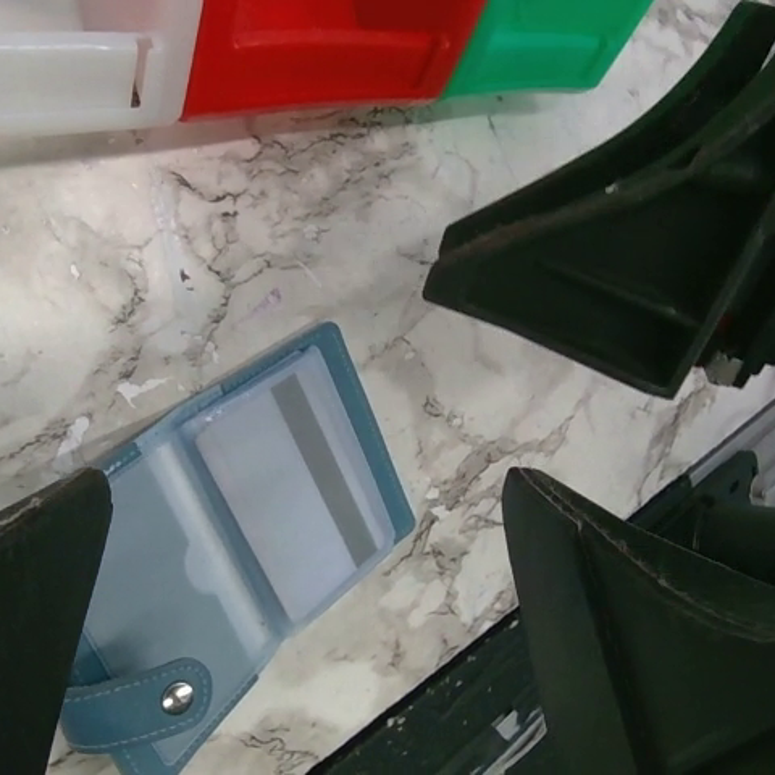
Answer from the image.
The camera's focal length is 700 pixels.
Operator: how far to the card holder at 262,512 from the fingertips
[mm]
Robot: 117 mm
